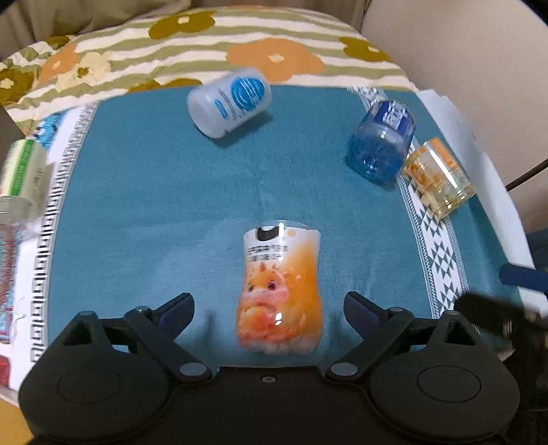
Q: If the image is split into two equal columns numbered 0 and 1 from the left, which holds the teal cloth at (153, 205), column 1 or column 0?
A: Column 0.
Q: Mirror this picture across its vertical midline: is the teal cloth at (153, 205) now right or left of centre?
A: Right.
